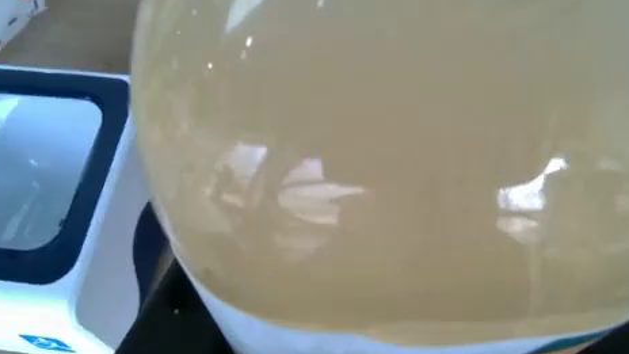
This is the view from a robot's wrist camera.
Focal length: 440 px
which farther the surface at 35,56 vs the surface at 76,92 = surface at 35,56
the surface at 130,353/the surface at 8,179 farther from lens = surface at 8,179
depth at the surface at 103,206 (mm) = 177
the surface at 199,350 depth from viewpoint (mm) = 76
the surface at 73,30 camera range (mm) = 320
